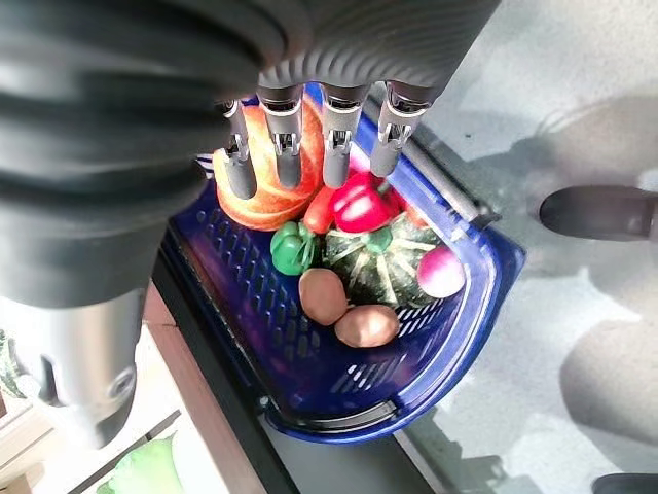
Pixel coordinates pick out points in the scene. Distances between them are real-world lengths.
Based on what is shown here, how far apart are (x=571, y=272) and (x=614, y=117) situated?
0.243 meters

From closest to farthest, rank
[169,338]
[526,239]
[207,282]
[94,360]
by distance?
[94,360]
[169,338]
[207,282]
[526,239]

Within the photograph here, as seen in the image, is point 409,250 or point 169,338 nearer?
point 169,338

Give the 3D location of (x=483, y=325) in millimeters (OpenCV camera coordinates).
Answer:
(137, 51, 264)

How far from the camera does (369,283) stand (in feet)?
1.709

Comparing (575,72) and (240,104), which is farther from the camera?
(575,72)

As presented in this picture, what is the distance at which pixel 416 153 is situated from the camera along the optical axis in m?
0.282

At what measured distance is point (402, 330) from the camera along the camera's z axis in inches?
18.94

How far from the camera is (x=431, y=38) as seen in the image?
7.9 cm

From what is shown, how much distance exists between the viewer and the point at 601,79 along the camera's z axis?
493 mm

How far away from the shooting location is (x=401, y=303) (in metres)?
0.507

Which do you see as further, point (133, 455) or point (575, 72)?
point (575, 72)

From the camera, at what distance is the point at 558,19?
0.508 m

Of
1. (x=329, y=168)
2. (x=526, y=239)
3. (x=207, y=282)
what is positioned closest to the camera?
(x=329, y=168)

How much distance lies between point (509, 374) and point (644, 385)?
0.189 m

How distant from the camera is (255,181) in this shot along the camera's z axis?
169 mm

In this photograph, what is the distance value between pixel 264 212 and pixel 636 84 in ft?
1.905

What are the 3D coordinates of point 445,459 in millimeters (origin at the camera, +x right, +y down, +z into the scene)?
(290, 432, 720)

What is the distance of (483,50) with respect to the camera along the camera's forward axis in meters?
0.571

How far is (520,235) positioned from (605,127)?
19.6cm

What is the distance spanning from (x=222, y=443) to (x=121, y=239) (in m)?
0.326

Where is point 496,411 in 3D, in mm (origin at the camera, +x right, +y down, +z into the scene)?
(362, 296, 652)

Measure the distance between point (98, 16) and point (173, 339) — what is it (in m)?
0.372
